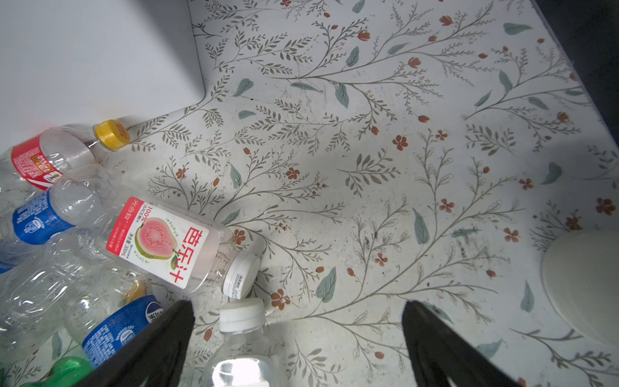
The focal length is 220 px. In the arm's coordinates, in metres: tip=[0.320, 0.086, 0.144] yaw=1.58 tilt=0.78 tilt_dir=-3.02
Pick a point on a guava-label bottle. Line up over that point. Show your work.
Guava-label bottle: pixel (160, 241)
Going straight down, the gripper lands at: (310, 283)
Gap right in the image ~ -0.134 m
Gap up in the image ~ 0.037 m
Image right, in the arm's axes = (cos(yaw), sin(yaw)) = (cos(1.58), sin(1.58)) = (-0.009, 1.000)
Image up, in the arm's axes = (-sin(yaw), cos(yaw)) = (-1.000, -0.009)
Move = gap right * image right + gap up * image up = -0.134 * (-0.009, 1.000) + 0.037 * (-1.000, -0.009) = (-0.036, -0.134) m
New position = tip + move = (0.320, 0.086) + (-0.036, -0.134) = (0.284, -0.048) m
Distance to move = sqrt((-0.036)**2 + (-0.134)**2) = 0.139 m
Already lined up (within 0.02 m)? 0.139 >= 0.02, so no
